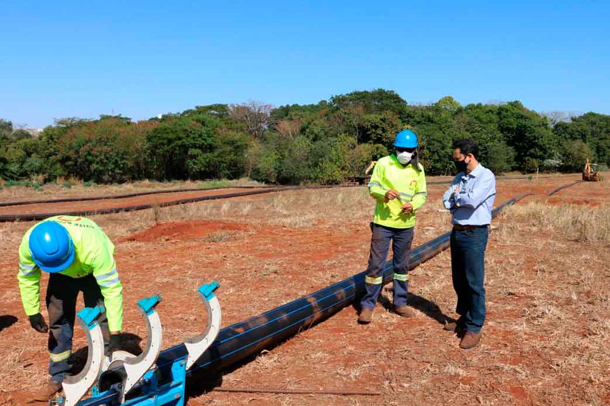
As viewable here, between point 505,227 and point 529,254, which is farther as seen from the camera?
point 505,227

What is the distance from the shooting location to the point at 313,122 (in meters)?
45.7

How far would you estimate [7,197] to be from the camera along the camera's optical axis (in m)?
22.2

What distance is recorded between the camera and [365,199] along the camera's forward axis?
17.9 m

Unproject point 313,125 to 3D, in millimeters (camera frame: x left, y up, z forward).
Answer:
(-768, 6966, 44031)

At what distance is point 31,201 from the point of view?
63.4ft

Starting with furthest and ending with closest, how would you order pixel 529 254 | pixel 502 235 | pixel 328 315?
pixel 502 235 → pixel 529 254 → pixel 328 315

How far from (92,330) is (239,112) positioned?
57.8 m

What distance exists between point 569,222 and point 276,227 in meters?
6.68

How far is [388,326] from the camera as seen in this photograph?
198 inches

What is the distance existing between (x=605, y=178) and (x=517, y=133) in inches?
764

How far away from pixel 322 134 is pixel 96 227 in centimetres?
3502

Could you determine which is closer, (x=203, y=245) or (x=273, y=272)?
(x=273, y=272)

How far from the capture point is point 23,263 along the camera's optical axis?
3327 mm

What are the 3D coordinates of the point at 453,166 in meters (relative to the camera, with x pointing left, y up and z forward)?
(-13.30, 3.32, 43.91)

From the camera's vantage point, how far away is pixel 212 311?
315 centimetres

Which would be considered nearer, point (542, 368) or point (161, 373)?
point (161, 373)

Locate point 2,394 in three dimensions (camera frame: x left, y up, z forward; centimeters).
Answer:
(226, -143, 367)

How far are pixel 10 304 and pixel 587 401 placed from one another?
6188 millimetres

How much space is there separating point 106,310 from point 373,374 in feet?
6.95

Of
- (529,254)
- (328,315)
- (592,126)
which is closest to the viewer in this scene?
(328,315)

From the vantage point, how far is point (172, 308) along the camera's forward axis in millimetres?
5710

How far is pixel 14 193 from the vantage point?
78.9 ft
